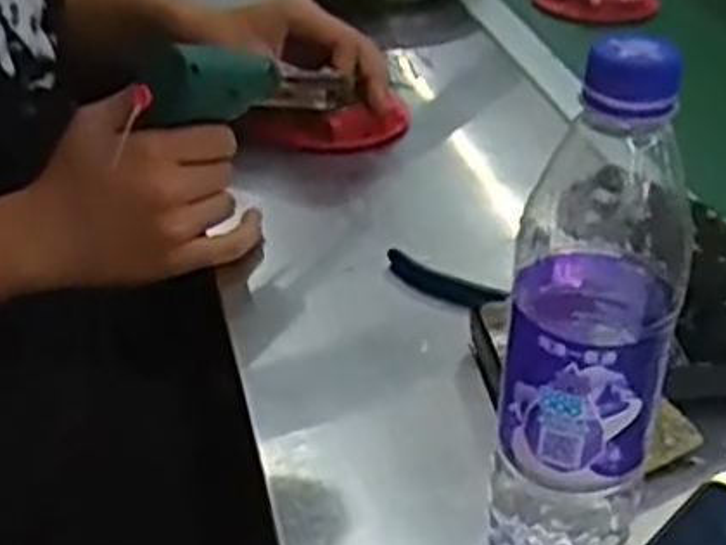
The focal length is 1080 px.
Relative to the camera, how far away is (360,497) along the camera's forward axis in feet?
2.989

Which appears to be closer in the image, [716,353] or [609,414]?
[609,414]

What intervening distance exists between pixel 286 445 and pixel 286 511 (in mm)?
70

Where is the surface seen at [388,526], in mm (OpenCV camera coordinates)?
(22, 219, 923)

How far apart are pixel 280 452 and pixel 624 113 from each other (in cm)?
56.9

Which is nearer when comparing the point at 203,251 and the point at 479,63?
the point at 203,251

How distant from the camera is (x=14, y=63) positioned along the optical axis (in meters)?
0.758

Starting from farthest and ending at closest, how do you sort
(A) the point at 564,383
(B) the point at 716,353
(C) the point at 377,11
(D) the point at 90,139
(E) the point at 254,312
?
(C) the point at 377,11
(E) the point at 254,312
(D) the point at 90,139
(B) the point at 716,353
(A) the point at 564,383

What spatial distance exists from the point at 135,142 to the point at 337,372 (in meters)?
0.277

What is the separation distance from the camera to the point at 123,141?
2.119 ft

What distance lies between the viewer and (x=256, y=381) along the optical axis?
2.714 ft

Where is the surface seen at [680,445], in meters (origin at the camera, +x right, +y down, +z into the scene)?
(0.156, 0.085, 0.527)

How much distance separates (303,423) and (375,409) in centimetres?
5.9

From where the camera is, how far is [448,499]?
3.020 feet

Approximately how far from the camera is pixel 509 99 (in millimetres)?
1195

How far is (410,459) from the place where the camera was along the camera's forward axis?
0.898m

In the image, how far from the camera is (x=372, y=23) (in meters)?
1.106

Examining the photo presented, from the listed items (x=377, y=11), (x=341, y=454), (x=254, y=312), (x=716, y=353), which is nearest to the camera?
(x=716, y=353)

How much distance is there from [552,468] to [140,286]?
33.0 cm

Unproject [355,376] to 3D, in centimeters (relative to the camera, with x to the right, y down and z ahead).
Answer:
(-0.6, 8.2, 84.6)

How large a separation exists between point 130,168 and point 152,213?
30 mm

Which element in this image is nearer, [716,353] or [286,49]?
[716,353]

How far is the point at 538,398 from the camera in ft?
1.354
